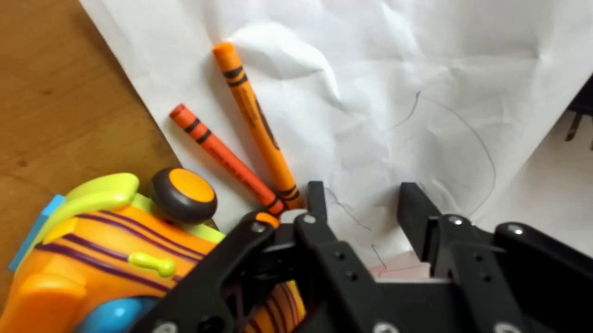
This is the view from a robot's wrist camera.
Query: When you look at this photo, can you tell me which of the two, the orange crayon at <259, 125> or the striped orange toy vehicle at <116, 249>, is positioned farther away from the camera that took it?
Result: the orange crayon
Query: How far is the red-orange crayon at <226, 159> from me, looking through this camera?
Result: 0.146 m
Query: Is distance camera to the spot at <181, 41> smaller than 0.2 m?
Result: yes
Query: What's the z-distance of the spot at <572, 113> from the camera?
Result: 0.172 m
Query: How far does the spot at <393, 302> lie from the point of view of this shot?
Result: 0.088 m
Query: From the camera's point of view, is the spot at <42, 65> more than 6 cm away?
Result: yes
